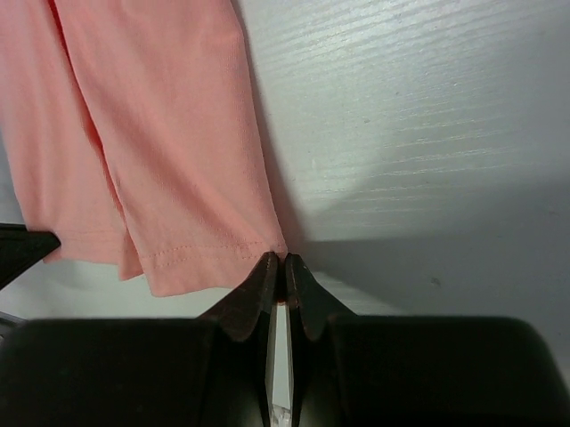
Q1. Of pixel (322, 163) and pixel (113, 265), which has the smaller depth?
A1. pixel (322, 163)

Q2. How far from the camera would you say pixel (362, 193) is? Round it.
A2. about 5 inches

Q3. In terms of distance to the camera, which is greater: pixel (453, 89) or pixel (41, 157)?
A3. pixel (41, 157)

Q4. Work out whether pixel (530, 287) or pixel (386, 275) is the more distant one.
A4. pixel (386, 275)

Q5. What distance is there between pixel (386, 275) and pixel (113, 265)? Round it.
A5. about 8 inches

Q6. Could you work out the distance between pixel (41, 157) and pixel (530, 287)? Round it.
A6. about 11 inches

Q7. how far between pixel (453, 89) and pixel (362, 193)
Round it.
A7. about 2 inches

